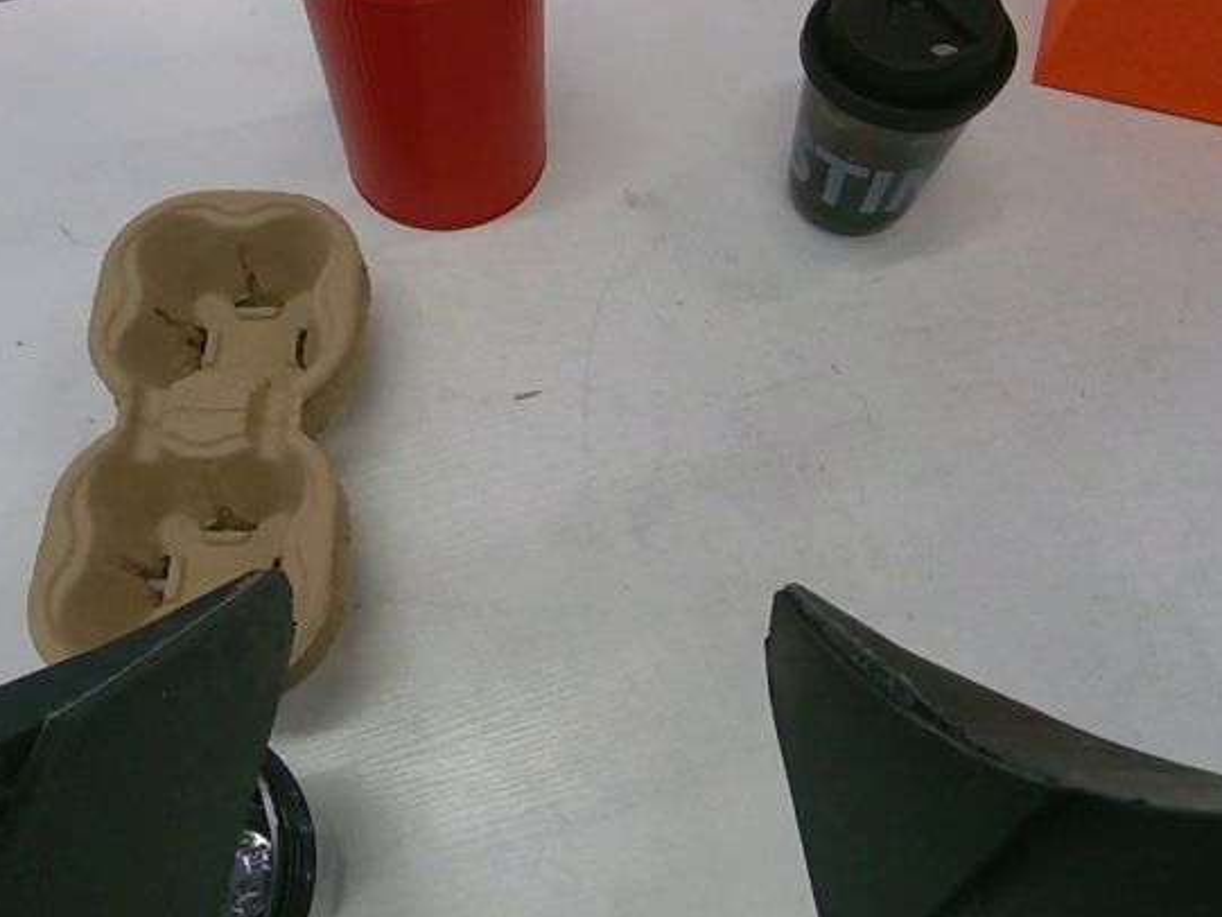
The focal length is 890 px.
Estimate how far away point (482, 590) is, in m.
0.376
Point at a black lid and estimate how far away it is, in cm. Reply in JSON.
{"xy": [909, 44], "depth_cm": 35.8}
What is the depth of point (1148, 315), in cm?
43.0
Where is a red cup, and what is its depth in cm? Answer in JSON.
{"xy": [428, 28], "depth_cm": 34.9}
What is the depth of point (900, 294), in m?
0.436
